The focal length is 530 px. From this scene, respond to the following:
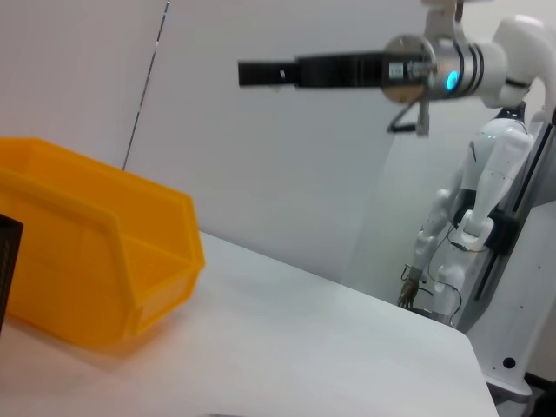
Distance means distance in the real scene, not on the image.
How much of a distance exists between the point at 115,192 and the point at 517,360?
1915mm

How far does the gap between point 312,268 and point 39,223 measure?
515 mm

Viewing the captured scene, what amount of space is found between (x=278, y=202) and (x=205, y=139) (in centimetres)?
15.7

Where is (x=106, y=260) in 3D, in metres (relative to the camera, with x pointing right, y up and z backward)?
(-0.125, -0.037, -0.400)

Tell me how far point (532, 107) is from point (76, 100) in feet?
6.879

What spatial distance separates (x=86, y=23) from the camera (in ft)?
2.203

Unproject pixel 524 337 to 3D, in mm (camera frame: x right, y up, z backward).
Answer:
(937, -473, -1989)

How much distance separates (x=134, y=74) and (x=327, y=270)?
1.430ft

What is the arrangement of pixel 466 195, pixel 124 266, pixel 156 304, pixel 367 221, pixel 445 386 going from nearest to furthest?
pixel 124 266
pixel 156 304
pixel 445 386
pixel 466 195
pixel 367 221

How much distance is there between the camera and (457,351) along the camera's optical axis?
0.707 m

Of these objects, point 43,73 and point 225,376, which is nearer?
point 225,376

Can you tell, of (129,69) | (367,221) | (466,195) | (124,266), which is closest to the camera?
(124,266)

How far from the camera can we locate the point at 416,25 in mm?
785

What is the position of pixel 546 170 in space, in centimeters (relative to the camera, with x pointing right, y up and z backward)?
(98.2, 14.3, -191.3)

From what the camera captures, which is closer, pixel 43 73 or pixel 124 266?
pixel 124 266

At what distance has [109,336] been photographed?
1.360 ft

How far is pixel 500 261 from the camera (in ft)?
6.564

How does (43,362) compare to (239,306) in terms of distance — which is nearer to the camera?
(43,362)

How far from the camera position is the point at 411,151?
8.542 feet

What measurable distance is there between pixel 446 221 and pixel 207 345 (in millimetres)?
2035

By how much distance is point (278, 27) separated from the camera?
0.819 m

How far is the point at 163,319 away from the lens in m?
0.529

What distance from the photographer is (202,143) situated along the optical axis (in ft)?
2.826
